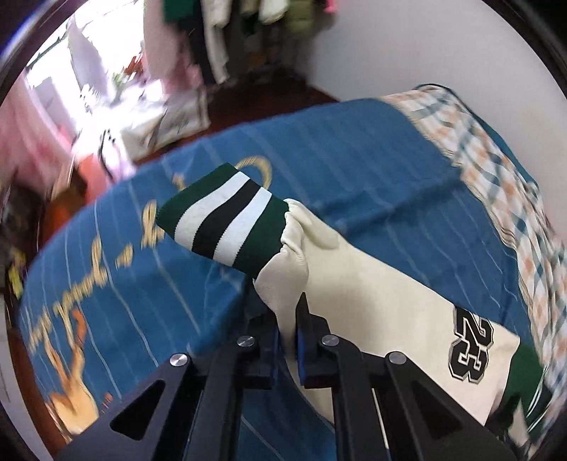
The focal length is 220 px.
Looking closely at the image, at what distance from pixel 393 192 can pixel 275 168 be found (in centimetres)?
13.5

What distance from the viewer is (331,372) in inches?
2.44

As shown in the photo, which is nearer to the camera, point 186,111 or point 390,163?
point 390,163

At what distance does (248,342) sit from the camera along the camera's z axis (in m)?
0.072

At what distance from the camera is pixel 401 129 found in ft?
0.942

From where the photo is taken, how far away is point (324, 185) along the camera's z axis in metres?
0.214

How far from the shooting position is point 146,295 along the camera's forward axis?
0.156 metres

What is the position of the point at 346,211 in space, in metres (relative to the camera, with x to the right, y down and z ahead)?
(0.059, -0.028, 0.205)

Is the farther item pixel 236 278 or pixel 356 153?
pixel 356 153

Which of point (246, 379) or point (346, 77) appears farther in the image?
point (346, 77)

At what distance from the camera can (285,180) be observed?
8.37 inches

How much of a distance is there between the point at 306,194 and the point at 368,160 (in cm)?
10.1

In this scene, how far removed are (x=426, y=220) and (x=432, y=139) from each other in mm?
210

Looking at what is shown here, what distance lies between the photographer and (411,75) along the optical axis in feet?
1.963

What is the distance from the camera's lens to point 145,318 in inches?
5.85

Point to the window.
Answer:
[88,82]

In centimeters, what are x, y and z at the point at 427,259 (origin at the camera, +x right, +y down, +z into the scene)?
(15.0, 2.0, 19.5)

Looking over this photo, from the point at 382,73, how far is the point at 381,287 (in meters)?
1.029
